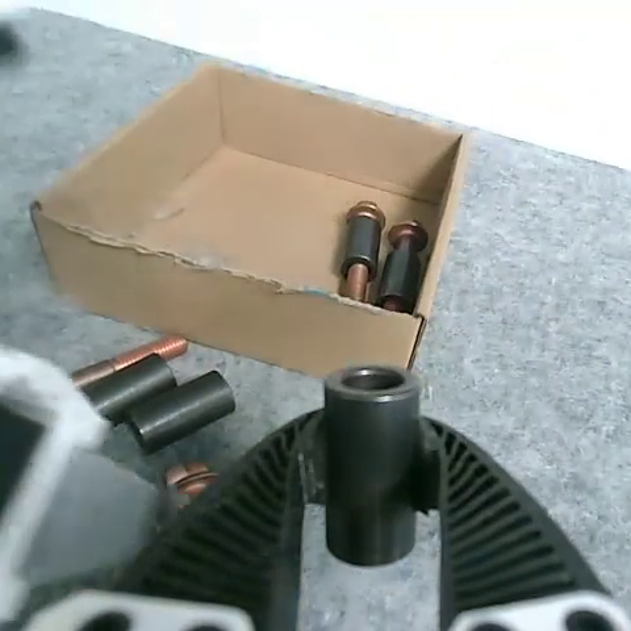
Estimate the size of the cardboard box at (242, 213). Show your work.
True size ≈ 14.9 cm
Endpoints: (78, 167), (441, 269)
Size in the image = √((441 - 78)² + (269 - 167)²) = 377 px
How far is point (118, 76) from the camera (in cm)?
40.0
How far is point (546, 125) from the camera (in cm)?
43.2
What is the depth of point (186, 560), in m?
0.08
